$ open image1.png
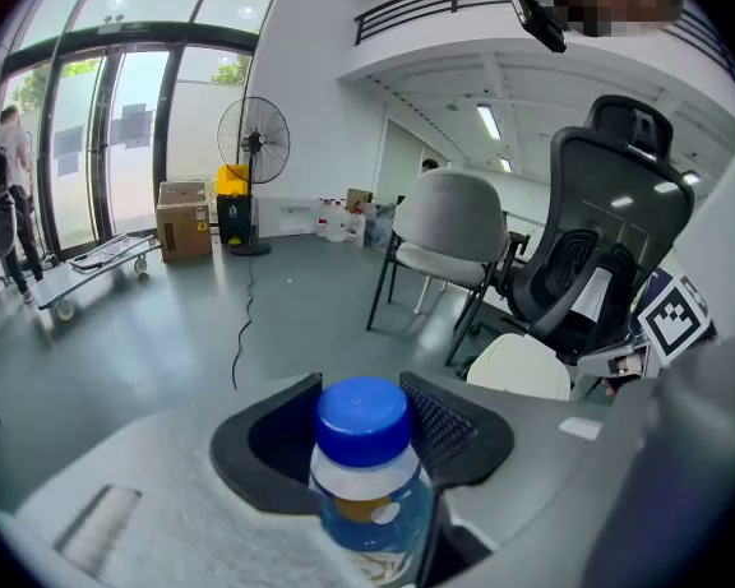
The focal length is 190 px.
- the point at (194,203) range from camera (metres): 1.32
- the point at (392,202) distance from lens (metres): 3.97
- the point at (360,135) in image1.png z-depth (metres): 2.61
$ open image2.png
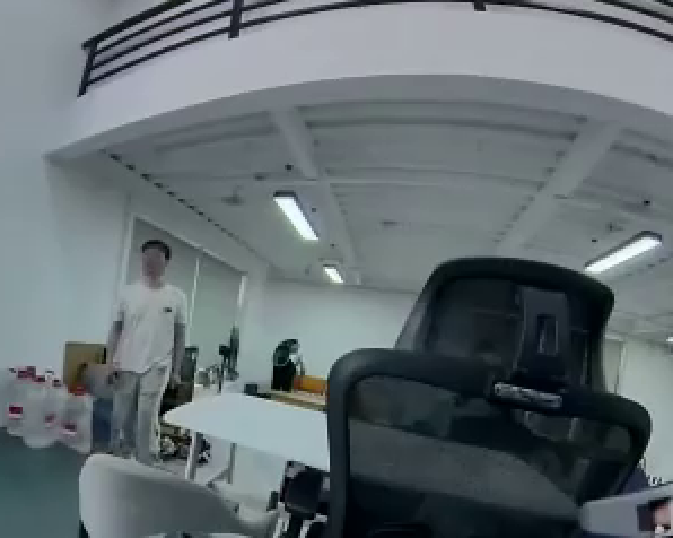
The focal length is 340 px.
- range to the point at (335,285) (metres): 6.60
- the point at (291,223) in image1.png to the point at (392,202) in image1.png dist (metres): 2.46
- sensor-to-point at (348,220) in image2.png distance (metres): 4.58
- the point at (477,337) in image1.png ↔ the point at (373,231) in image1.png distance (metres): 2.48
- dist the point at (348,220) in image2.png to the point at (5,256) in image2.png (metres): 3.78
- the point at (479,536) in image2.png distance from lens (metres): 0.50
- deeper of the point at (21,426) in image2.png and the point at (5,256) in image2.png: point at (5,256) in image2.png
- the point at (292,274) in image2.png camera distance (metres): 6.74
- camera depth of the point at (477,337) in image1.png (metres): 1.10
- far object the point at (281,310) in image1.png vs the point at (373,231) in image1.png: point at (373,231) in image1.png
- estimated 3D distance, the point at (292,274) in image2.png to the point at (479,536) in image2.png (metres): 6.34
